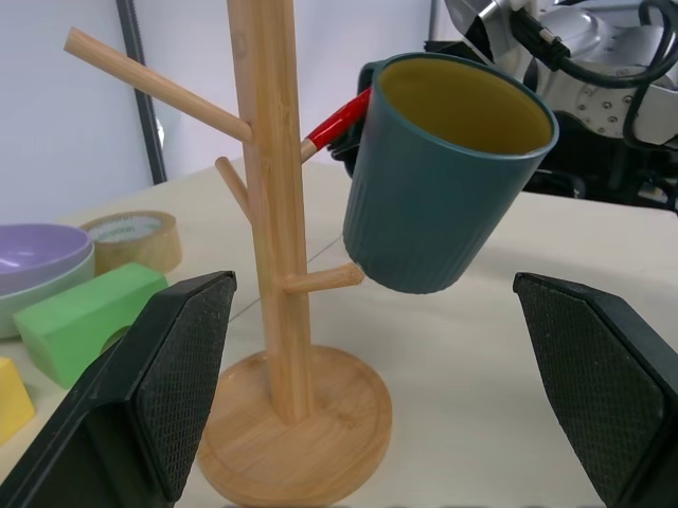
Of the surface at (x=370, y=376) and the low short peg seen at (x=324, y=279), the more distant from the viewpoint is the surface at (x=370, y=376).
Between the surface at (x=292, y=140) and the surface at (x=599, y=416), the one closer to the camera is the surface at (x=599, y=416).
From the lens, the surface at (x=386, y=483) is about 23.2 cm away.
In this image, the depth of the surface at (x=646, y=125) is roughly 28.6 cm.
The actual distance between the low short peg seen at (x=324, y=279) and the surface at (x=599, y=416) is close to 12.7 cm.
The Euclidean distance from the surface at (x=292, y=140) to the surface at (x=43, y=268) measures 26.5 cm.
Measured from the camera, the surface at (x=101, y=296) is 31.9 cm away.
